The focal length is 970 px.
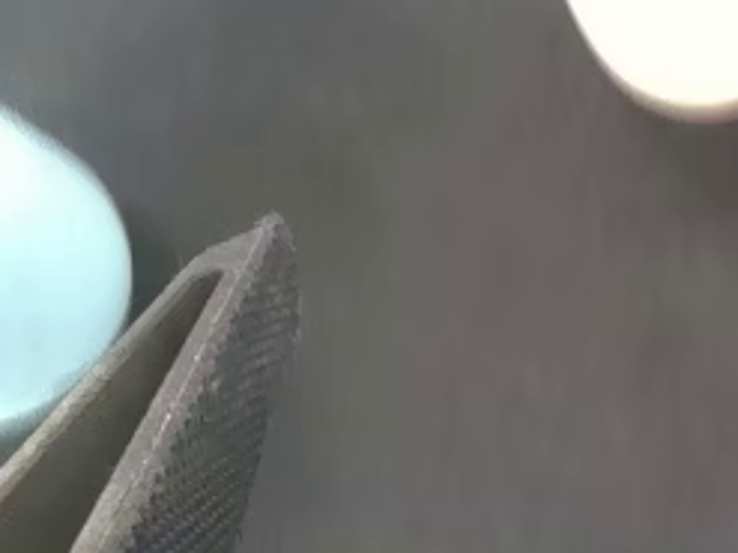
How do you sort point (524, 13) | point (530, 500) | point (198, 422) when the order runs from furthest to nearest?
point (524, 13), point (530, 500), point (198, 422)

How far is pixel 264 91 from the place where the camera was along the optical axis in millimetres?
242

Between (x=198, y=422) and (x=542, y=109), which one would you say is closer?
(x=198, y=422)

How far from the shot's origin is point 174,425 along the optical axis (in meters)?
0.098

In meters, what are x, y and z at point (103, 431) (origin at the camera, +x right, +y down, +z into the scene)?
(-0.025, 0.015, 0.101)

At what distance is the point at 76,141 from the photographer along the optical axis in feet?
0.821

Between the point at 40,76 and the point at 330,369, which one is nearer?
the point at 330,369

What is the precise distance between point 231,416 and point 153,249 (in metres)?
0.136

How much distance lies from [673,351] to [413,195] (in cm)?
6.9

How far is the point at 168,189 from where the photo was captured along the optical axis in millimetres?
242

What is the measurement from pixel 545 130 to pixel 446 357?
58mm

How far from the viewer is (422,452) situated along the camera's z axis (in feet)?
0.701

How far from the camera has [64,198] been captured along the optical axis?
21.4cm

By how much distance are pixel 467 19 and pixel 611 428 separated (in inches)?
4.06

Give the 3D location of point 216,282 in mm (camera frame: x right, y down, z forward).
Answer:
(-17, 1, 118)

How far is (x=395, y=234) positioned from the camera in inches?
8.93

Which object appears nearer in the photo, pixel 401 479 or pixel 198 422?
pixel 198 422

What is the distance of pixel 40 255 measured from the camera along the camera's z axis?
0.659 ft

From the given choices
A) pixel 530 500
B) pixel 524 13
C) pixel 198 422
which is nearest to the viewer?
pixel 198 422

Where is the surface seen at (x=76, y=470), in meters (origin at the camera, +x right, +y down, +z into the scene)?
(-0.027, 0.018, 0.098)

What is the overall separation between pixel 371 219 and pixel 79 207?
0.199 feet

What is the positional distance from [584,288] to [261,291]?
11.1 centimetres

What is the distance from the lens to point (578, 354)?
0.691 ft
